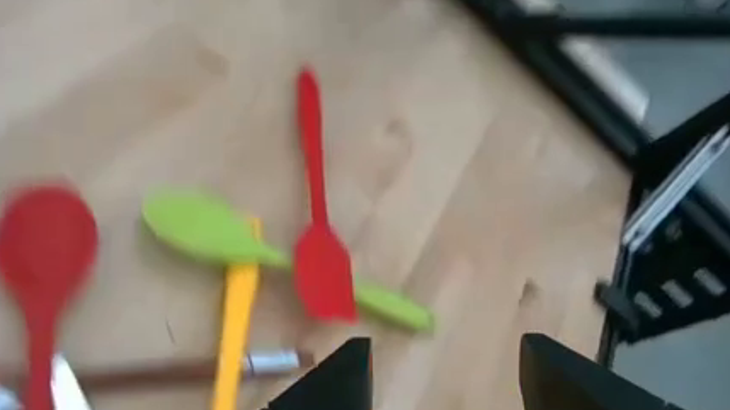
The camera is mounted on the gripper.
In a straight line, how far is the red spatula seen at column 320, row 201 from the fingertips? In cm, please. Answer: 25.4 cm, roughly.
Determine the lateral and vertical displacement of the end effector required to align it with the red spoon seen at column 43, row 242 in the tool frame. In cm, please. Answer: The sideways and vertical offset from the gripper's axis to the red spoon seen at column 43, row 242 is 17.2 cm left and 2.5 cm down.
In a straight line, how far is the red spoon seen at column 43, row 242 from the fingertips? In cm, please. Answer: 22.7 cm, roughly.
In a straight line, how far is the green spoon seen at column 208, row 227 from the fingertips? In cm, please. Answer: 22.3 cm, roughly.
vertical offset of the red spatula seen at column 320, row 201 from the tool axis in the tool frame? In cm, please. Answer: You'd move 3.1 cm down.
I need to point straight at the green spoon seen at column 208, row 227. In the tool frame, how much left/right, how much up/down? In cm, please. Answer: Move the gripper 11.0 cm left and 3.2 cm down.
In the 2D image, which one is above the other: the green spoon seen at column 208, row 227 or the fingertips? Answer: The green spoon seen at column 208, row 227 appears above the fingertips in the 2D image.
